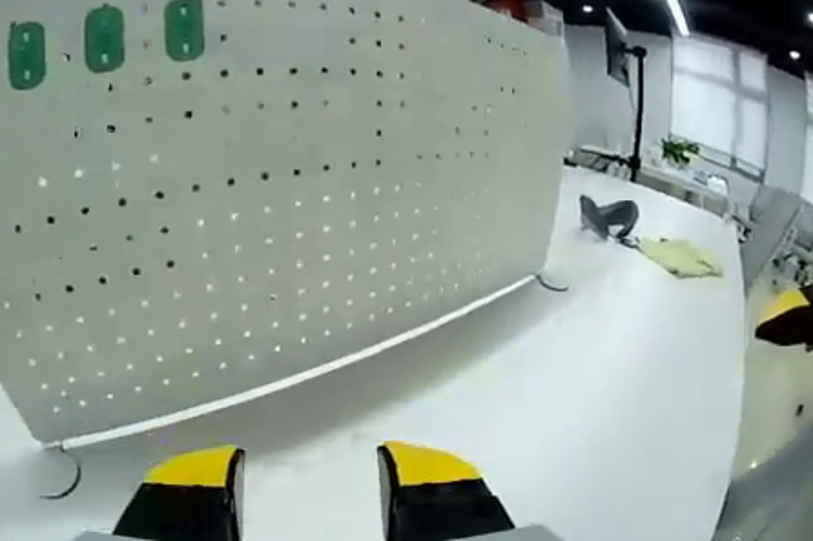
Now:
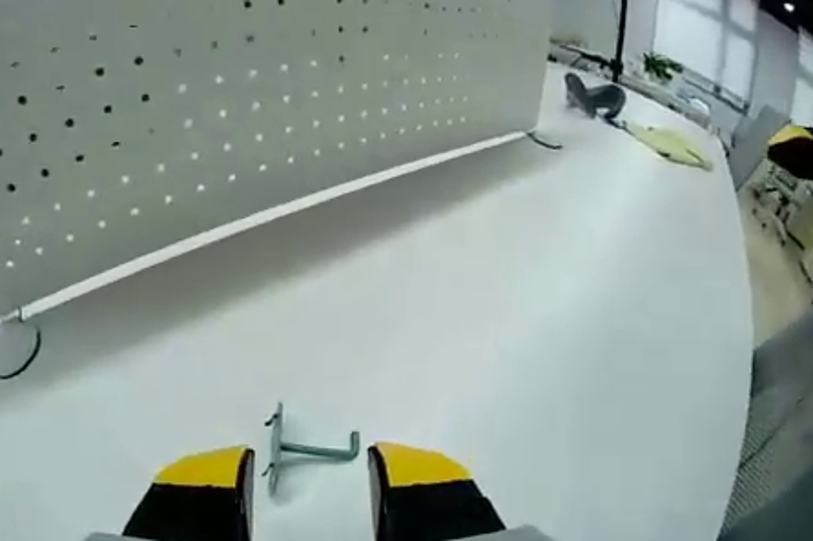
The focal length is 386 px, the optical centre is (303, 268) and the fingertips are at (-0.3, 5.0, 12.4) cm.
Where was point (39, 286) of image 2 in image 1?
[79, 423]
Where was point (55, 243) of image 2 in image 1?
[90, 380]
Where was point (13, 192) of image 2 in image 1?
[50, 330]
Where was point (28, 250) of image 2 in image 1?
[66, 387]
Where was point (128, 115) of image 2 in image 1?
[155, 280]
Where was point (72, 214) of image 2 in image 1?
[104, 356]
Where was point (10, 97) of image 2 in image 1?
[47, 251]
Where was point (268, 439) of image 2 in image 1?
out of view
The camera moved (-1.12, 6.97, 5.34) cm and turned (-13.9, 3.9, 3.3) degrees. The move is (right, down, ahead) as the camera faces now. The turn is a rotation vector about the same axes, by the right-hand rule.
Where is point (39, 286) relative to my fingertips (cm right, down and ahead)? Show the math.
Match in image 1: (79, 423)
Lens distortion: too large to triangulate
Depth ≈ 23.6 cm
Right of the camera ≈ -19.5 cm
Down from the camera ≈ 1.4 cm
Offset = (right, down, depth) - fingertips = (-19.5, 1.4, 23.6) - (-0.3, 5.0, 12.4) = (-19.2, -3.6, 11.2) cm
Would the fingertips close on that exact spot? no
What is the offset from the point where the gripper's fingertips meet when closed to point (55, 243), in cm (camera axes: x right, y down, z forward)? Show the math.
Match in image 1: (90, 380)
Lens distortion: too large to triangulate
Depth ≈ 22.9 cm
Right of the camera ≈ -17.3 cm
Down from the camera ≈ -1.8 cm
Offset = (right, down, depth) - fingertips = (-17.3, -1.8, 22.9) - (-0.3, 5.0, 12.4) = (-17.0, -6.8, 10.5) cm
Would the fingertips close on that exact spot? no
